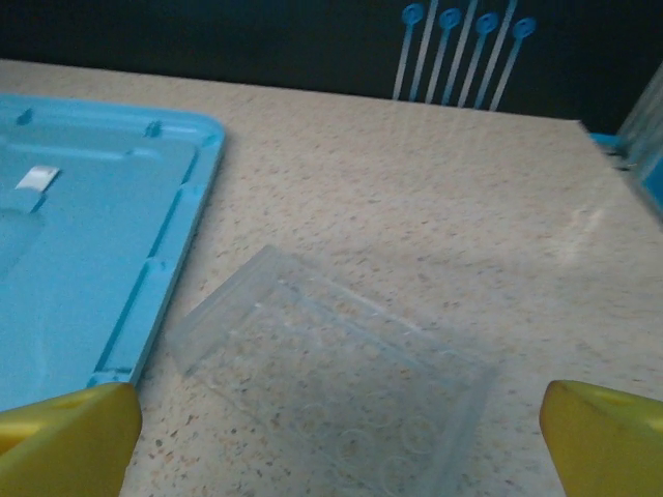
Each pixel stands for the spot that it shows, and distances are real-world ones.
> The spot at [195, 98] and the spot at [234, 326]: distance?
about 27.7 cm
> The spot at [212, 325] and the spot at [514, 153]: distance?
about 32.3 cm
> The spot at [423, 310] and the spot at [19, 392]: distance?
about 21.1 cm
> Looking at this photo, what's the depth of the spot at [234, 326]?
about 22.6 cm
